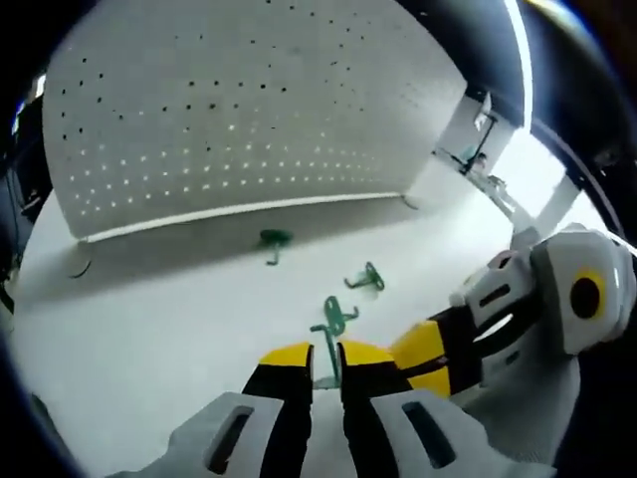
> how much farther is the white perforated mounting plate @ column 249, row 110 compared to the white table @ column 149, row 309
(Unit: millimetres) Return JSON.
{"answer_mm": 35}
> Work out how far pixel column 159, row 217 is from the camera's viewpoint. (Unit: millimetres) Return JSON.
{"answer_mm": 215}
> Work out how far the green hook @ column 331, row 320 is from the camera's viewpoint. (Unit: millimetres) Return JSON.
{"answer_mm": 212}
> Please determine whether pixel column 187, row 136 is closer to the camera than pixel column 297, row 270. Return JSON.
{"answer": true}
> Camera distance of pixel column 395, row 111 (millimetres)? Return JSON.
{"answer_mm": 294}
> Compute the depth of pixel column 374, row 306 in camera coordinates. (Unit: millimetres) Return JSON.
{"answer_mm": 256}
